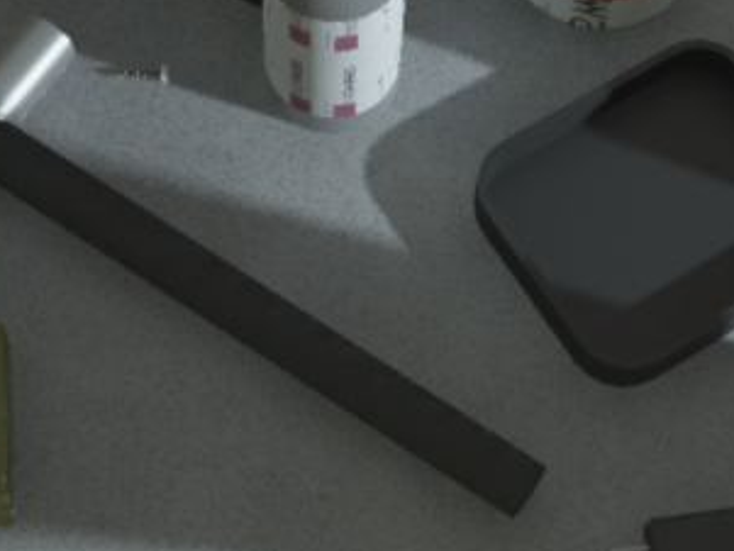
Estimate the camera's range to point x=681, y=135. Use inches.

41.1

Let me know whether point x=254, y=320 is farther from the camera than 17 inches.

yes

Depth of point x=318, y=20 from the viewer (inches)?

37.6

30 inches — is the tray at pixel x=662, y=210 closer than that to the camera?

no

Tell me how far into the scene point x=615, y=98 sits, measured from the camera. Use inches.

41.0

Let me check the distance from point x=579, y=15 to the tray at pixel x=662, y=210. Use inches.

3.7

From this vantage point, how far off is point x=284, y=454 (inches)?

38.7

